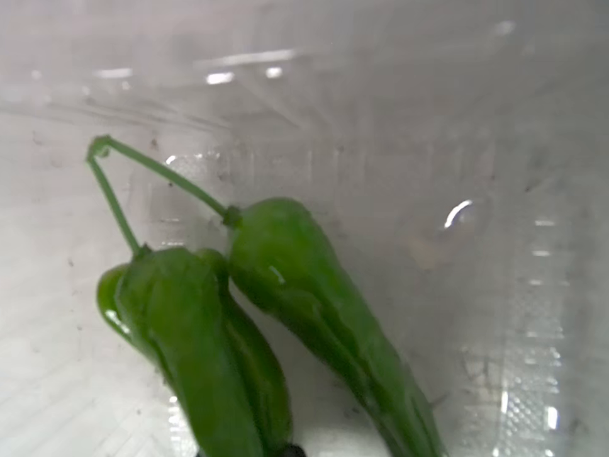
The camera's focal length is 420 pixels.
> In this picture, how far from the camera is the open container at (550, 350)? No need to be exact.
About 10 cm from the camera.
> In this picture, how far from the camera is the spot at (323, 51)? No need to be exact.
About 10 cm from the camera.
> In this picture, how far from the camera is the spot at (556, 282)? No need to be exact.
About 10 cm from the camera.
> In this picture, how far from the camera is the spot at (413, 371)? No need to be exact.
About 11 cm from the camera.
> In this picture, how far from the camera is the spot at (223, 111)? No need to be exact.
About 10 cm from the camera.
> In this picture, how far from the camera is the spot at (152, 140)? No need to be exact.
About 11 cm from the camera.
